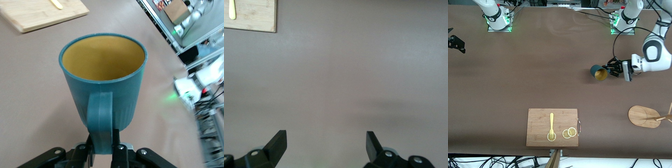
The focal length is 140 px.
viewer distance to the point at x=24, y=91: 26.4 centimetres.
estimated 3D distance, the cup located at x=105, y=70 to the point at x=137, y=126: 33.3 centimetres.
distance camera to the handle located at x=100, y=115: 9.7 centimetres.
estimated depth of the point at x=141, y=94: 56.8 centimetres.
